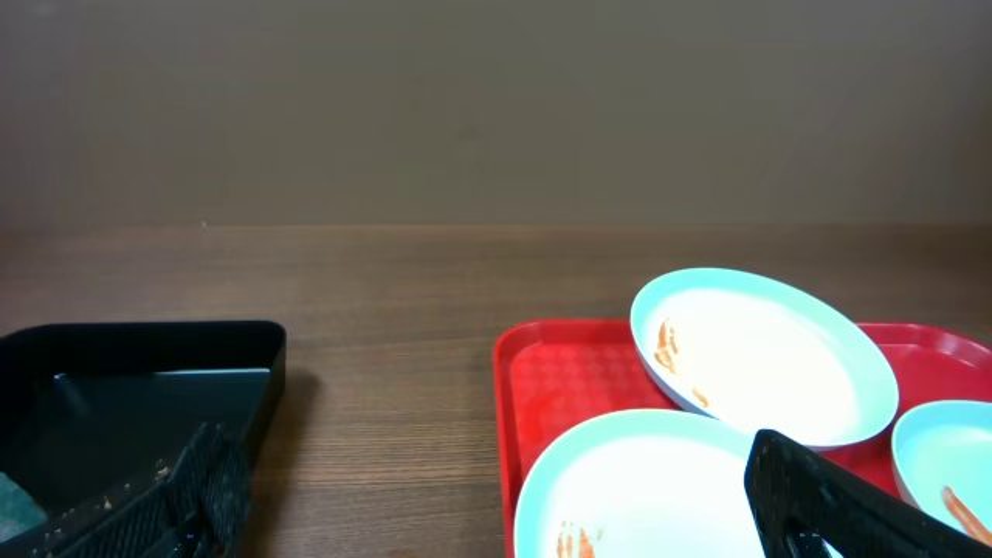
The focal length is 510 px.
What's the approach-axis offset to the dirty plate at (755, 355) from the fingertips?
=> Approximately 26.6 centimetres.
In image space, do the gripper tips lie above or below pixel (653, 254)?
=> Below.
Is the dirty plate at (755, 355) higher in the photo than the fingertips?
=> Yes.
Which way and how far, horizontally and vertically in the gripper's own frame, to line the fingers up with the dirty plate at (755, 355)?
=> Right by 20.8 centimetres, down by 16.0 centimetres.
